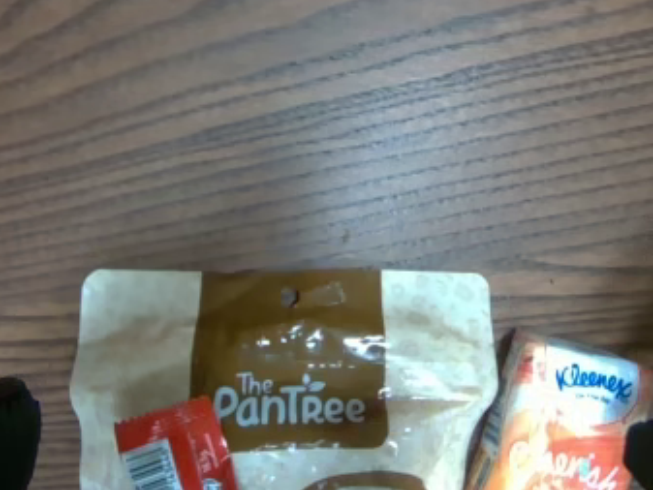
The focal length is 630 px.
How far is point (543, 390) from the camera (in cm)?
22.5
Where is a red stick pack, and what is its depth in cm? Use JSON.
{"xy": [183, 467], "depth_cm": 20.4}
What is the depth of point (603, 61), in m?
0.263
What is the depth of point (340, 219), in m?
0.248
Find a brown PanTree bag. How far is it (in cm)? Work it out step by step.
Pixel: (287, 376)
Edge pixels: (74, 404), (487, 404)
Size in the image = 487 - 74 = 413 px
Actual size ≈ 14.9 cm
Depth = focal length * actual size / size in the image = 630 * 14.9 / 413 = 22.7 cm
